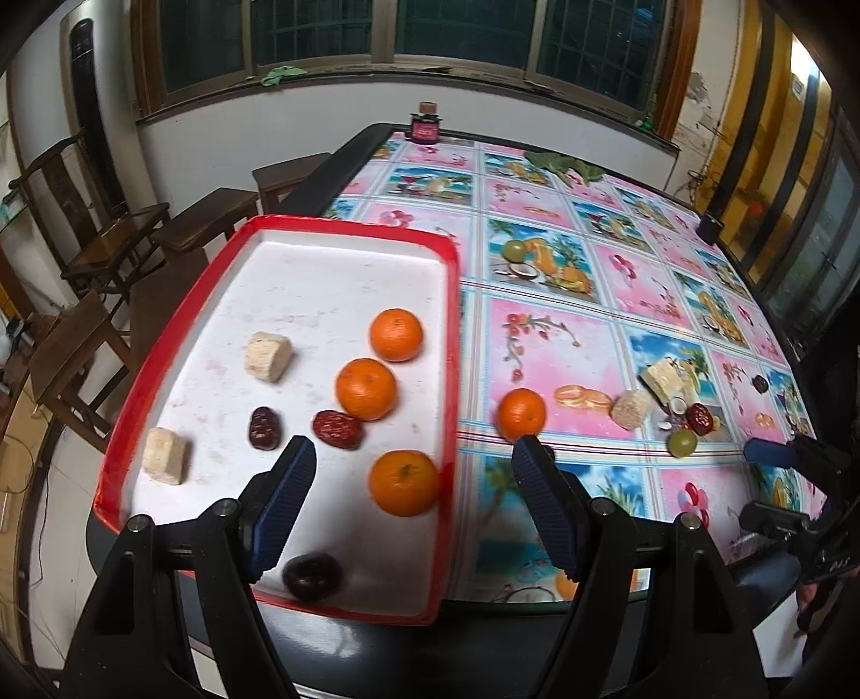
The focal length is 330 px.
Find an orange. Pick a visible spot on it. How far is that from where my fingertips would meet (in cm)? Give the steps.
Where the fingertips would meet: pixel (413, 438), depth ~ 13.1 cm
Orange: pixel (365, 386), depth ~ 18.2 cm
Forward = object depth - fingertip depth = 18.2 - 13.1 = 5.1 cm
Right of the fingertips ~ -2.6 cm
Down from the fingertips ~ -1.6 cm
Total distance = sqrt(forward**2 + right**2 + down**2) = sqrt(5.1**2 + (-2.6)**2 + (-1.6)**2) = 5.9 cm
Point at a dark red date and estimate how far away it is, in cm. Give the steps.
Position in the image: (342, 430)
Opposite edges: (313, 421), (363, 437)
Span in pixels = sqrt((363 - 313)**2 + (437 - 421)**2) = 52 px
Actual span ~ 3.0 cm
Distance = focal length * actual span / span in pixels = 330 * 3.0 / 52 = 19.0 cm
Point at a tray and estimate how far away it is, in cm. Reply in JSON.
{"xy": [309, 280], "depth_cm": 27.6}
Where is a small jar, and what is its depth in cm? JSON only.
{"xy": [425, 125], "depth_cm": 54.4}
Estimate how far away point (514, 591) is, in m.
0.146
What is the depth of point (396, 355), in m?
0.216
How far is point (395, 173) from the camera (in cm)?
46.4
